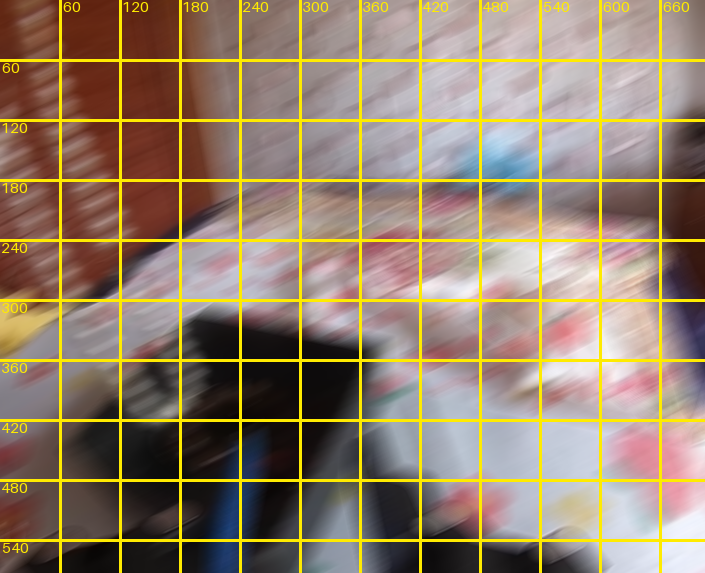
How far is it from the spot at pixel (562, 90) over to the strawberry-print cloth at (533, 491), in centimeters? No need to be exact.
189

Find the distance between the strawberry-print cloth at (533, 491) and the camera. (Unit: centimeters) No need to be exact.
19

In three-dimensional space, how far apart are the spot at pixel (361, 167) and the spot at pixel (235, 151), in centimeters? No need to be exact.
74

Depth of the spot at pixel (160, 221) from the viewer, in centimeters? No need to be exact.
112

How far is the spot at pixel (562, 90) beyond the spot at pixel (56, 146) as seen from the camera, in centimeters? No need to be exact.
77

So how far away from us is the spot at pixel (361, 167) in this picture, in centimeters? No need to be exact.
202

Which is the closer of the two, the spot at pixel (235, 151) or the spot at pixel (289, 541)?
spot at pixel (289, 541)

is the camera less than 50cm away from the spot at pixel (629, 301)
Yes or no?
No

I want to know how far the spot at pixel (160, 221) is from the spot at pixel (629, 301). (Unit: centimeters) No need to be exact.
135

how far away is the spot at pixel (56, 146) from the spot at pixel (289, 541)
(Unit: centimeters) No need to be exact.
101

